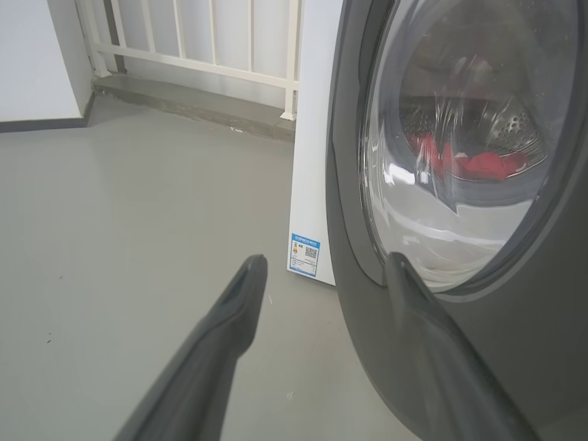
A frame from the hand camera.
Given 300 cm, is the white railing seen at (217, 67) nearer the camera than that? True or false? True.
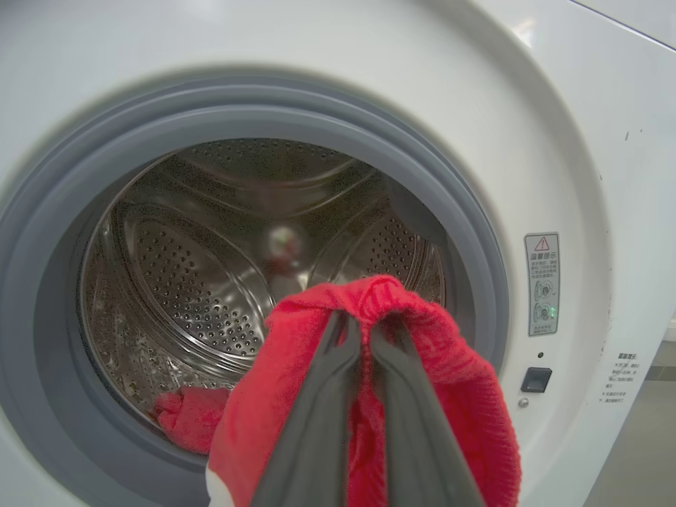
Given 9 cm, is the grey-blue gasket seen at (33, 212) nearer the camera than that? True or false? False.
